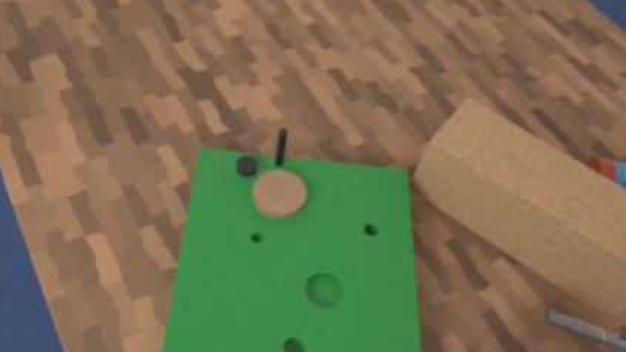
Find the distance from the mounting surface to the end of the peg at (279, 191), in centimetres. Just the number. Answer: 0.8
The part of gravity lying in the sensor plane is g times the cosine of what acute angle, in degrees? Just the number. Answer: 53
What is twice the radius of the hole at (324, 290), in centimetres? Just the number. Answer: 3.1
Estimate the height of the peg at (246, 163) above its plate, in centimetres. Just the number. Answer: 0.7
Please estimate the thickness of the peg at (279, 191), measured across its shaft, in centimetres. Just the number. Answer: 4.7
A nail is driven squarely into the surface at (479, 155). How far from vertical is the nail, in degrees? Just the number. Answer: 0
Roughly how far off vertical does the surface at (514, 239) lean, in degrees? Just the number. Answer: 0
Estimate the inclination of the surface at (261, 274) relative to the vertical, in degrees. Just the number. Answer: 90
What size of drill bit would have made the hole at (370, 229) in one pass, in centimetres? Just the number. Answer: 1.2
